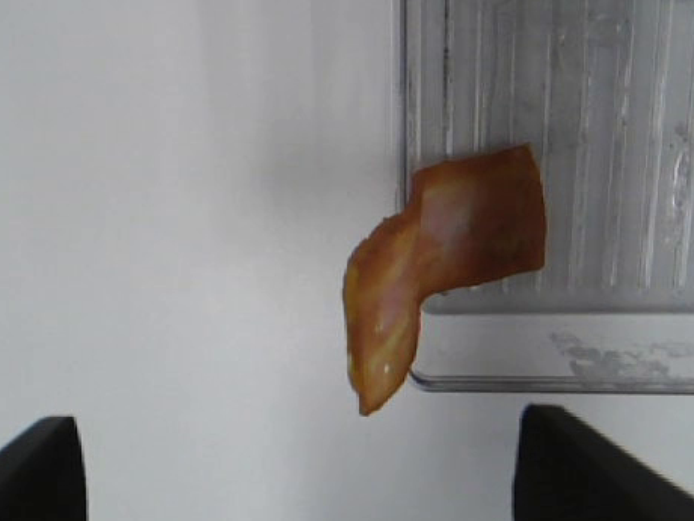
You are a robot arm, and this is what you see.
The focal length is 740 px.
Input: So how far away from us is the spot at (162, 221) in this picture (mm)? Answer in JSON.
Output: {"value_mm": 263}
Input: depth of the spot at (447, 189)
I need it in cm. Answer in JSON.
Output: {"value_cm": 25.1}
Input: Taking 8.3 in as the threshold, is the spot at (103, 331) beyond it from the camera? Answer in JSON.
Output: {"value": true}
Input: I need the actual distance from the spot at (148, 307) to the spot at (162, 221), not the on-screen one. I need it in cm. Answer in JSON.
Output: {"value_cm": 3.3}
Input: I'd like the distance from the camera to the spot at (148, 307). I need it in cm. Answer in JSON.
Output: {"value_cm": 27.1}
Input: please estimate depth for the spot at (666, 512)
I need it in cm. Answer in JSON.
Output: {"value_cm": 8.8}
